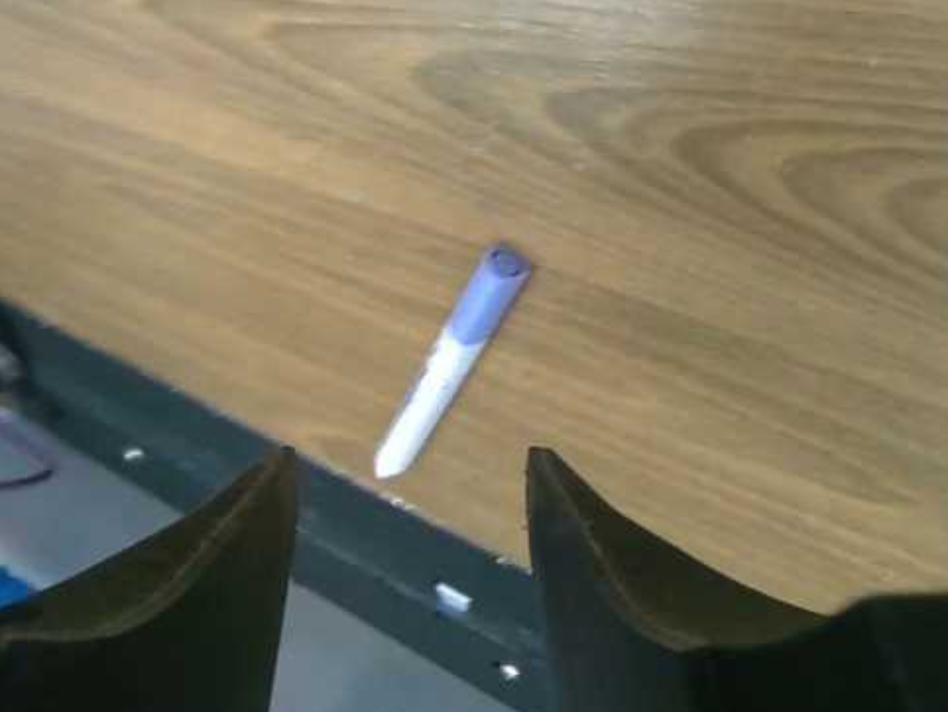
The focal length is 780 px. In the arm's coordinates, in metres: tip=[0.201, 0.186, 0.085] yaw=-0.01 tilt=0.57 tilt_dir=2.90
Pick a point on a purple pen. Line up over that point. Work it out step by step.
Purple pen: at (504, 270)
Where the gripper would land: (573, 268)
Offset right in the picture ≈ -0.016 m
Offset up in the picture ≈ -0.003 m
Picture right, in the arm's axes = (cos(yaw), sin(yaw)) = (cos(-0.01), sin(-0.01)) = (1.000, -0.010)
Picture up, in the arm's axes = (-sin(yaw), cos(yaw)) = (0.010, 1.000)
Move = offset right × picture right + offset up × picture up = -0.016 × (1.000, -0.010) + (-0.003) × (0.010, 1.000) = (-0.016, -0.003) m
Goal = tip + move = (0.201, 0.186) + (-0.016, -0.003) = (0.185, 0.183) m
Distance to move = √((-0.016)² + (-0.003)²) = 0.016 m
Lined up before the move (within 0.02 m)? 0.016 < 0.02, so yes
